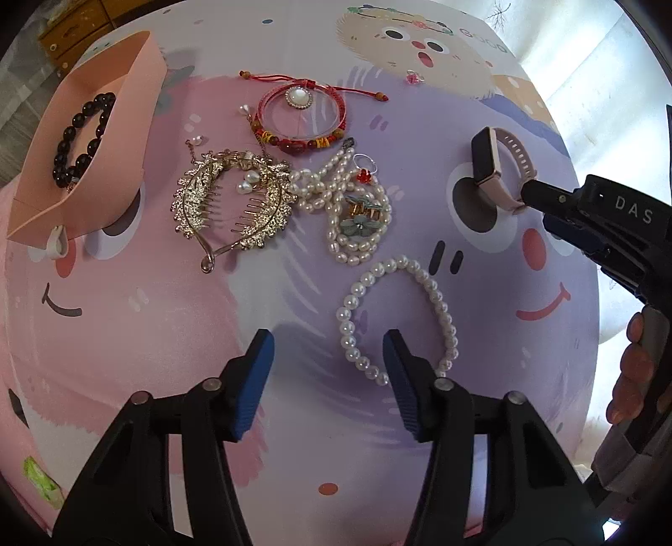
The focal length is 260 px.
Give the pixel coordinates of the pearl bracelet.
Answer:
(399, 319)

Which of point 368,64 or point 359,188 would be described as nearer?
point 359,188

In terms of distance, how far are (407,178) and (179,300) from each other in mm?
155

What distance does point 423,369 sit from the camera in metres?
0.086

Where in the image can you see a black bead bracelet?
(80, 139)

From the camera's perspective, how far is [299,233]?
0.140 meters

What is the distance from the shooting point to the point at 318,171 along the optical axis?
0.467 feet

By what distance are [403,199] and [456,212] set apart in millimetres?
38

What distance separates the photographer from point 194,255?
133 millimetres

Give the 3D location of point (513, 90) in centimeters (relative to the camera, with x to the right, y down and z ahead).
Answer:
(20.9, -19.7, 18.7)

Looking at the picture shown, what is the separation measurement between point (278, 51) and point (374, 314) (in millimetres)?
219

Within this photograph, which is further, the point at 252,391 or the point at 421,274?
the point at 421,274

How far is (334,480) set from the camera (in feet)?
0.396

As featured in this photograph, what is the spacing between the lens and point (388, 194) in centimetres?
14.9

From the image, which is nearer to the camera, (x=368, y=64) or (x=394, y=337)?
(x=394, y=337)

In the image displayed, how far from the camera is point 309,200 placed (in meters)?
0.141

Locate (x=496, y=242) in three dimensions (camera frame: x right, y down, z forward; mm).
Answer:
(116, -14, 152)

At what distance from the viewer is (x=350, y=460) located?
0.124m

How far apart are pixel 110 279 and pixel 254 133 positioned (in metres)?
0.137
